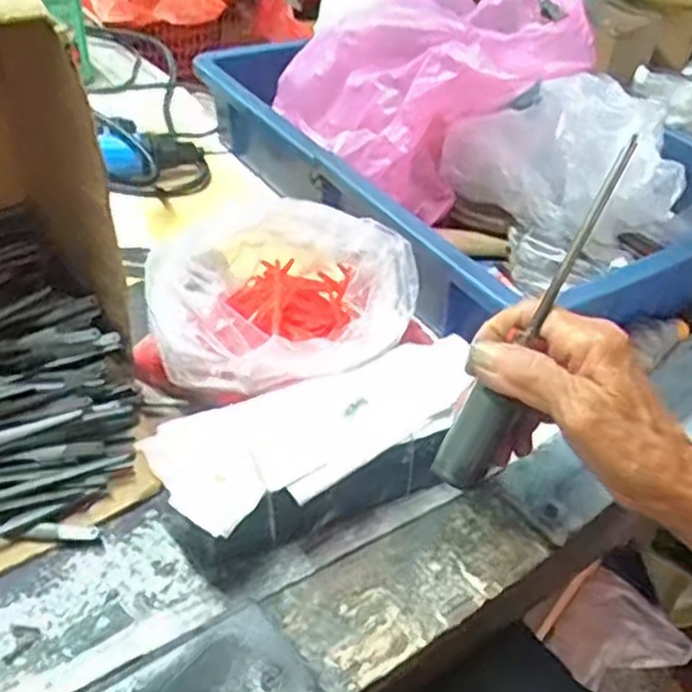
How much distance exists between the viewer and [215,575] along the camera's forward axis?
377mm

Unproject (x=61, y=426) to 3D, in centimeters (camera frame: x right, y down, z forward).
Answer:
(-14.3, 4.0, 40.6)

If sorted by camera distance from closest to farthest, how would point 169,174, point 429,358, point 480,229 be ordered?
point 429,358
point 480,229
point 169,174

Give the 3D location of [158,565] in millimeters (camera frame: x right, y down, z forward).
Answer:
(-88, 104, 379)

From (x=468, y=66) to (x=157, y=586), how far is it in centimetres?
35.4

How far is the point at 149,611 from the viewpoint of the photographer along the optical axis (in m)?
0.360

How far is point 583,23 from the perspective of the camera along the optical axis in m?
0.442

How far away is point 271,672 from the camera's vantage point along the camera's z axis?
0.331 metres

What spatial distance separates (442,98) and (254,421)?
0.862 feet

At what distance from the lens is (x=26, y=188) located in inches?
18.27

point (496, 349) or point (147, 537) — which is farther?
point (147, 537)

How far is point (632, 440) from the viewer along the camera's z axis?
0.322 metres

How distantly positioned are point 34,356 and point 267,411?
0.428ft

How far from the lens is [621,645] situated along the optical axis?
79.4cm

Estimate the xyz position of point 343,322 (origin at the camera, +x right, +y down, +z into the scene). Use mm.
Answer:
(-1, -13, 449)

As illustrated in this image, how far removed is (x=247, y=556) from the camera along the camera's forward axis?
1.263 feet

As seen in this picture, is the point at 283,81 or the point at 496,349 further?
the point at 283,81

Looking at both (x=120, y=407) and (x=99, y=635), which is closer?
(x=99, y=635)

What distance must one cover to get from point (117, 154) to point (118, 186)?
27mm

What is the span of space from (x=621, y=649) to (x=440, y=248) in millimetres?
534

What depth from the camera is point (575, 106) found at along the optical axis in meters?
0.477

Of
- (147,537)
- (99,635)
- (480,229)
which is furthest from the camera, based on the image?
(480,229)

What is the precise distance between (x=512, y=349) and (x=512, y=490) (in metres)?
0.109
